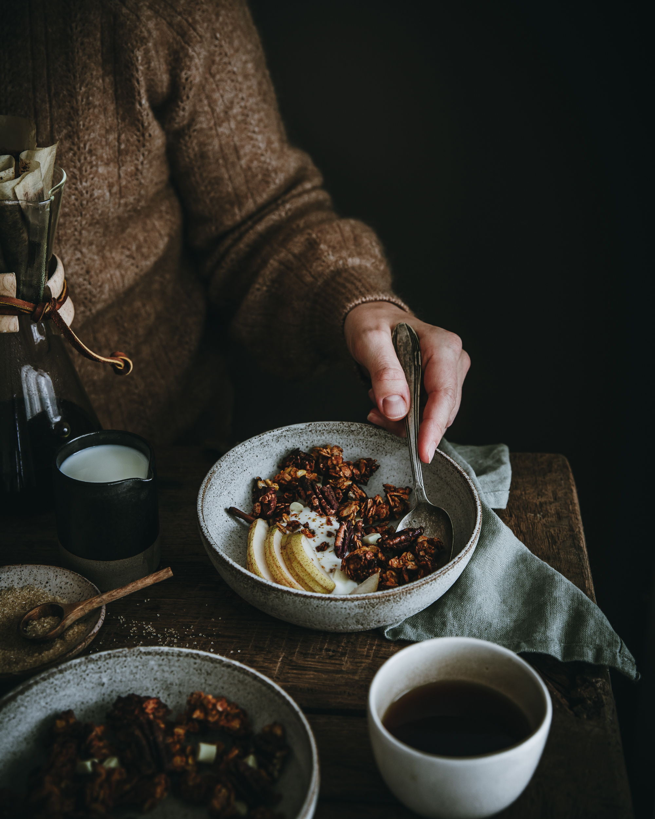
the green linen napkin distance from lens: 52.4 centimetres
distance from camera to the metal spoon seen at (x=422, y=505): 56.0 centimetres
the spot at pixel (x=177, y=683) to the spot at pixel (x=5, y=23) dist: 54.0 centimetres
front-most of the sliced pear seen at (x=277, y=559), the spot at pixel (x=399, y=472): the sliced pear seen at (x=277, y=559)
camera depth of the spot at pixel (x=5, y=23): 67.4 centimetres
